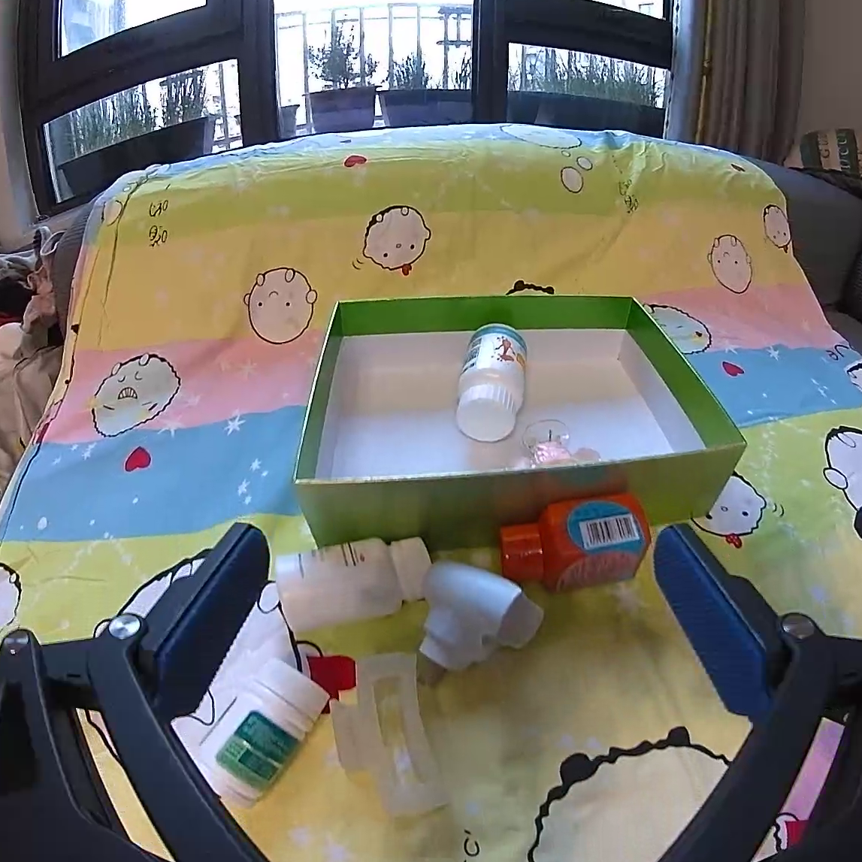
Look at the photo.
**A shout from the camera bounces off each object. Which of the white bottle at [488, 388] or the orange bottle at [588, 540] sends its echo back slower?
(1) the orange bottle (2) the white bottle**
2

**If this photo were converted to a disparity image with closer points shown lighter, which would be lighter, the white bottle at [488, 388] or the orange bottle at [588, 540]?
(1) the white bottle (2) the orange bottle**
2

